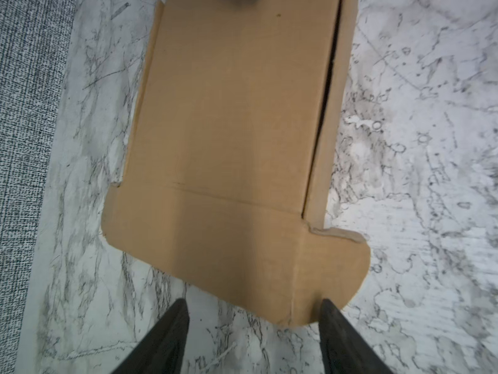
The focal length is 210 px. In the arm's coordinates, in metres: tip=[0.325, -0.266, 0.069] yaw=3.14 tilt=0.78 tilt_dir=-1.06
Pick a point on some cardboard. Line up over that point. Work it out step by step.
Cardboard: at (215, 207)
Going straight down, the gripper lands at: (252, 306)
Gap right in the image ≈ -0.020 m
Gap up in the image ≈ 0.045 m
Image right, in the arm's axes = (cos(yaw), sin(yaw)) = (cos(3.14), sin(3.14)) = (-1.000, 0.002)
Image up, in the arm's axes = (-sin(yaw), cos(yaw)) = (-0.002, -1.000)
Move = gap right × image right + gap up × image up = -0.020 × (-1.000, 0.002) + 0.045 × (-0.002, -1.000) = (0.020, -0.045) m
Goal = tip + move = (0.325, -0.266) + (0.020, -0.045) = (0.345, -0.311) m
Distance to move = √(0.020² + (-0.045)²) = 0.049 m
Lined up to begin with (within 0.02 m)? 0.049 ≥ 0.02, so no
